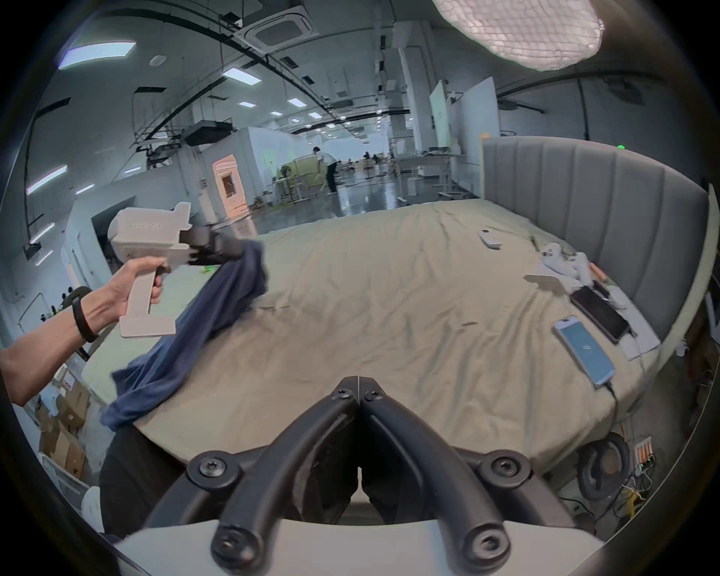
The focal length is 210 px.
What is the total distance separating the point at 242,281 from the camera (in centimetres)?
42.1

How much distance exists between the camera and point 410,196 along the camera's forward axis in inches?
137.68

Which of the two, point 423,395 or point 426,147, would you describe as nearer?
point 423,395

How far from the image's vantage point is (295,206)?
5.035m

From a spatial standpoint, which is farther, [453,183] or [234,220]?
[234,220]

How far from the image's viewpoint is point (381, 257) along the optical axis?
607 millimetres

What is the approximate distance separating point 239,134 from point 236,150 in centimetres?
58.3

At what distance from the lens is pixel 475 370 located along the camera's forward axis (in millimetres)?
267

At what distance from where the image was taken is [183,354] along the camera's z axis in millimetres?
343

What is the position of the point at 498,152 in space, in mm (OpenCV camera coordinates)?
(651, -636, 726)

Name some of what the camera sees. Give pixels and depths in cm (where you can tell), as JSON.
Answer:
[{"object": "headboard", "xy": [584, 203]}, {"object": "bed", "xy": [390, 291], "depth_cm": 46.4}, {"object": "shirt", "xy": [219, 311], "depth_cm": 40.6}]

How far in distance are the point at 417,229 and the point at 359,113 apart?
7657mm

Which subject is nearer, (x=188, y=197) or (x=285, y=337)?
(x=285, y=337)

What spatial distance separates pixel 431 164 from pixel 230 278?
3374mm

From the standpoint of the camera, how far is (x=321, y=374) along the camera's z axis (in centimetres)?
31.3

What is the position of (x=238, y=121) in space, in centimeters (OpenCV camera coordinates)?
(-426.3, -582.4, 511.0)

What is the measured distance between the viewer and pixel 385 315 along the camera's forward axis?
0.403 meters

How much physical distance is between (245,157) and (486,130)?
6.966 m
